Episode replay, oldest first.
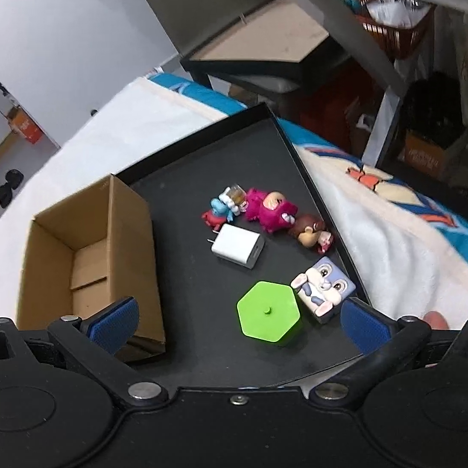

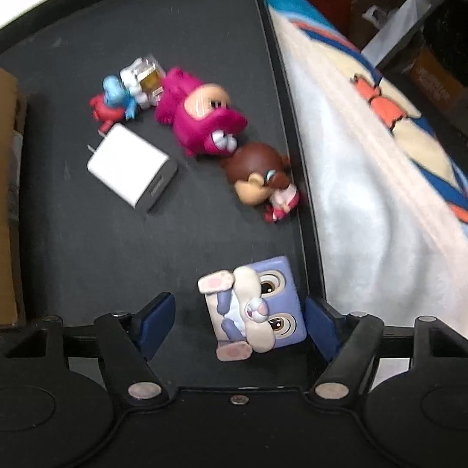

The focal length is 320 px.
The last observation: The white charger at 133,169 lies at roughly 18.2 cm from the camera.
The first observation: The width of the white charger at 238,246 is 5.3 cm.
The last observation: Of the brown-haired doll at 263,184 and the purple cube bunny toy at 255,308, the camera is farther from the brown-haired doll.
